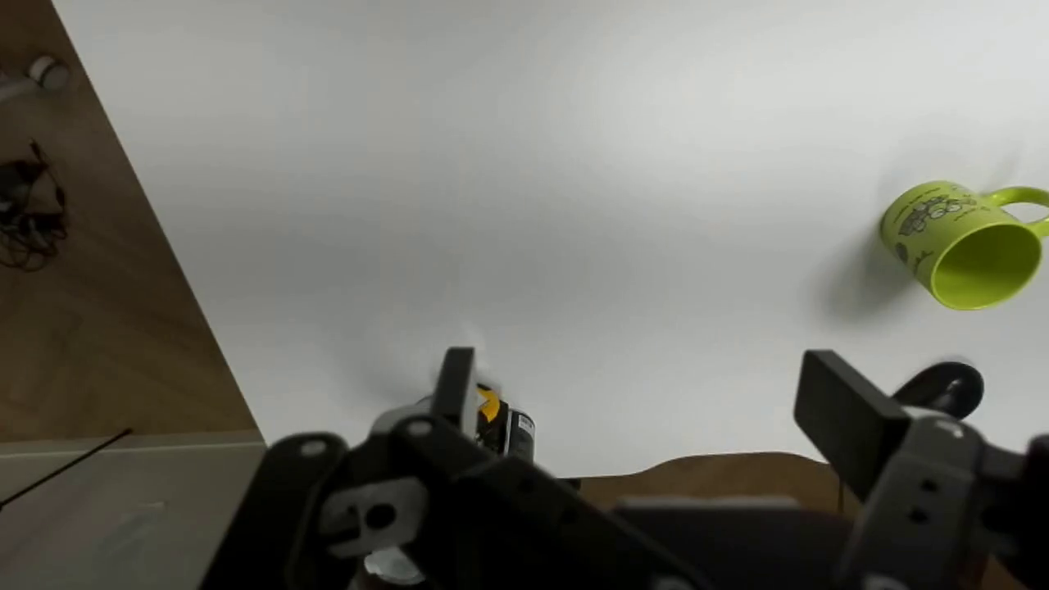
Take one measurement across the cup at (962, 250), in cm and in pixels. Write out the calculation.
Real size ≈ 10.6 cm
Endpoints: (958, 309), (967, 188)
Apparent size = sqrt((967 - 958)^2 + (309 - 188)^2) = 121 px
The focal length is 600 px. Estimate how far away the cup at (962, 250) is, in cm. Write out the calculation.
Distance = focal length * real size / apparent size = 600 * 10.6 / 121 = 52.6 cm
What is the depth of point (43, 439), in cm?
200.3
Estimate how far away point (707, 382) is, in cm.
69.9
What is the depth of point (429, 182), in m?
0.583
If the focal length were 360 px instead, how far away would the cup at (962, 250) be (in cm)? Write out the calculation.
Distance = focal length * real size / apparent size = 360 * 10.6 / 121 = 31.5 cm
